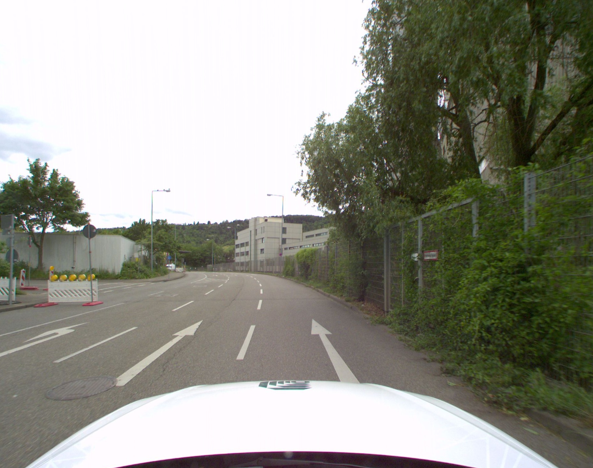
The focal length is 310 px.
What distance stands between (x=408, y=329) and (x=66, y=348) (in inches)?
270

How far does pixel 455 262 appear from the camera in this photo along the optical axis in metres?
5.43

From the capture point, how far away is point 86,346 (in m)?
5.62

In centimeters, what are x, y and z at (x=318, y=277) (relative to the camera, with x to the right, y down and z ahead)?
(151, 300, 2150)

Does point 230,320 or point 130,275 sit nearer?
point 230,320

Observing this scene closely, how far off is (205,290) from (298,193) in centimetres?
1131

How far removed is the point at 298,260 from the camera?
2912 cm

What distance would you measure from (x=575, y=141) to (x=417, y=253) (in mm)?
3877

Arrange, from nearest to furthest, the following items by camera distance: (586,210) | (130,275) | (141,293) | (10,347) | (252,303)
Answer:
(586,210) < (10,347) < (252,303) < (141,293) < (130,275)

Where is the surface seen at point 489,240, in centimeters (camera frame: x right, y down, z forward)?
(277, 11, 464)

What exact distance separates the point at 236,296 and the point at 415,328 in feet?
32.7

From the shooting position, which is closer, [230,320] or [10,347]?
[10,347]

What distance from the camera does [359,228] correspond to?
36.0 ft

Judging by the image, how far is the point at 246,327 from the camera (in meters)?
7.41

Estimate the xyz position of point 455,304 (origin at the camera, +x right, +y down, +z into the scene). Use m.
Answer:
(2.43, 1.08, 4.83)

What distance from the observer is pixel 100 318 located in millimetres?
8975

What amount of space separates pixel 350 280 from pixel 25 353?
9.50 m

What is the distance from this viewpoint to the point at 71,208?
2919cm

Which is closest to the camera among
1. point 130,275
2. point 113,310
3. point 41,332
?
point 41,332

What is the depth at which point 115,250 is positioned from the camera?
108 feet

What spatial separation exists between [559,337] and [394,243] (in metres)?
5.61

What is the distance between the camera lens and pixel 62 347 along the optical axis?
5.56 m
